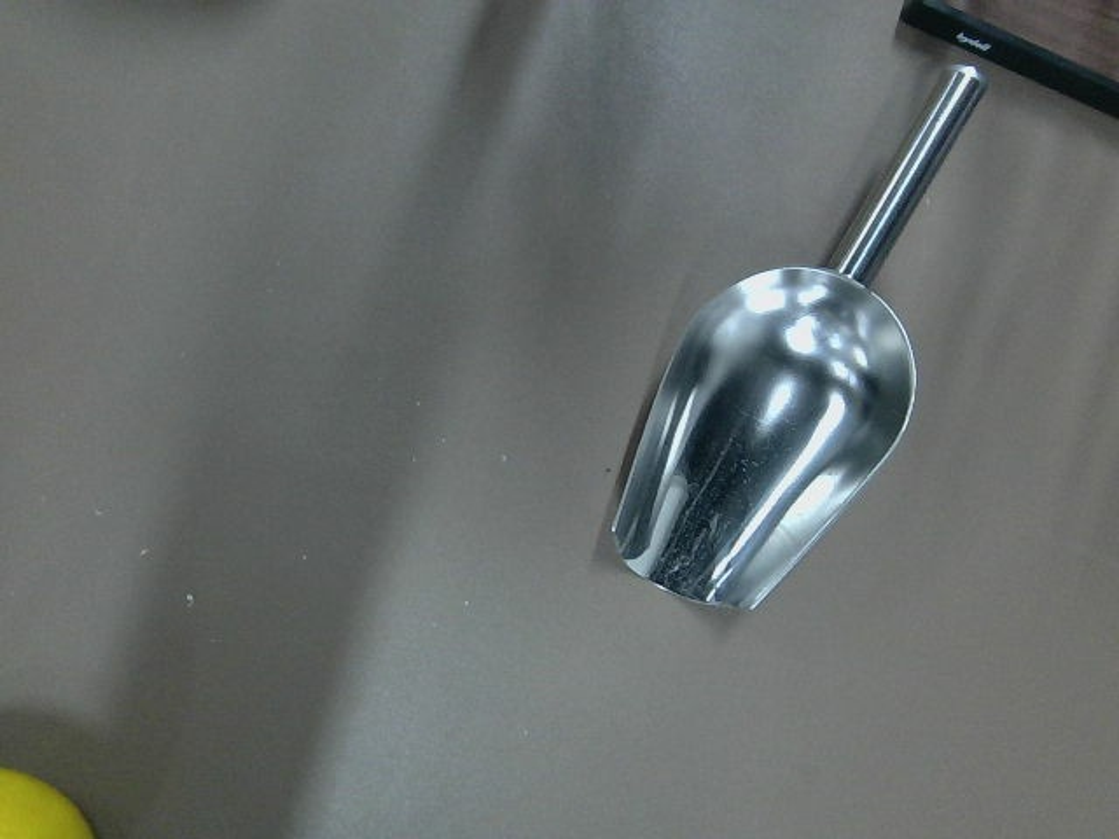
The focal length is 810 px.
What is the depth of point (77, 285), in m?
0.33
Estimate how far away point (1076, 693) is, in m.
0.37
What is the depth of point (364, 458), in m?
0.34
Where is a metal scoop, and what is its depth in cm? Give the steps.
Location: (782, 402)
Opposite edges: (686, 596), (951, 66)
Size in pixels = √((951 − 686)² + (596 − 66)²) = 593 px
True size ≈ 23.8 cm
Depth = focal length × true size ÷ size in pixels = 810 × 23.8 ÷ 593 = 32.5 cm
